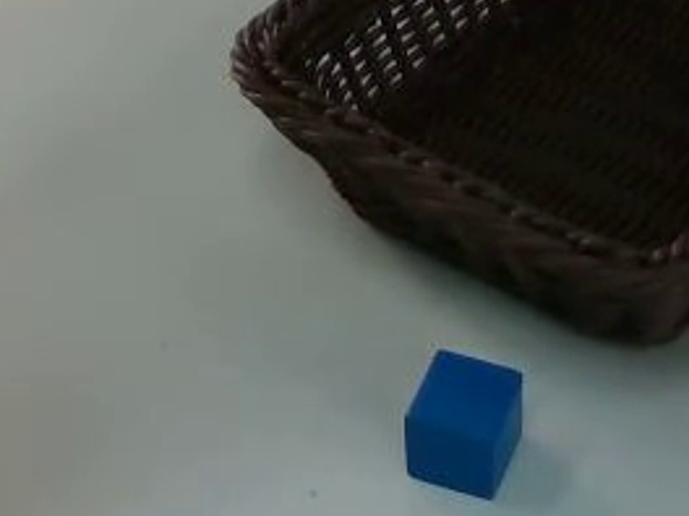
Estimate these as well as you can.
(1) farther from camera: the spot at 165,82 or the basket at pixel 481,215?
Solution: the spot at 165,82
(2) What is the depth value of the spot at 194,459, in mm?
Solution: Close to 490 millimetres.
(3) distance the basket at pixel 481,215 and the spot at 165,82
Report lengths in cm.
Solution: About 20.2 centimetres, straight-line.
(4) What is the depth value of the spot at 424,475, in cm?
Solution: 47.8 centimetres.
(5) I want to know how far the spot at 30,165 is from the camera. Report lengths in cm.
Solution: Depth: 59.4 centimetres.
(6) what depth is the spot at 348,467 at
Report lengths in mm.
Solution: The camera is 486 millimetres from the spot at 348,467.
